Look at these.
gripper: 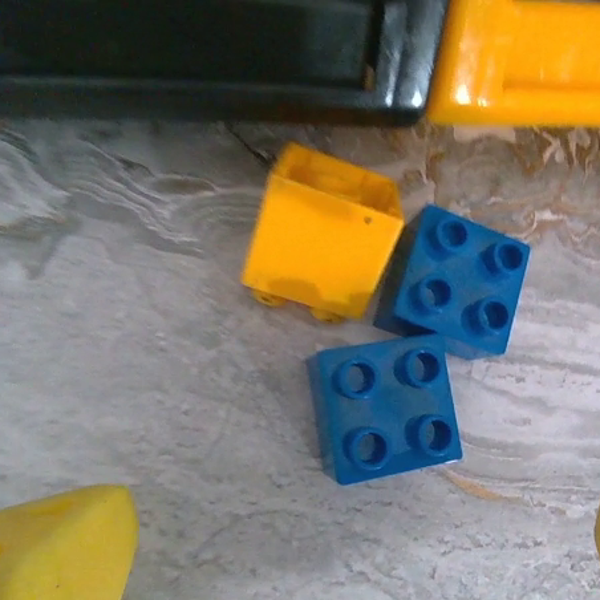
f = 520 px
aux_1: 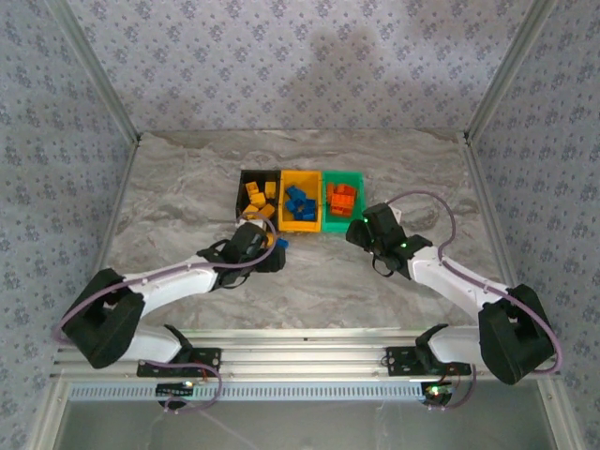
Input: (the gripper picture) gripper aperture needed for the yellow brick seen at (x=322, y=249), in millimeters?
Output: About 32 mm, judging by the image.
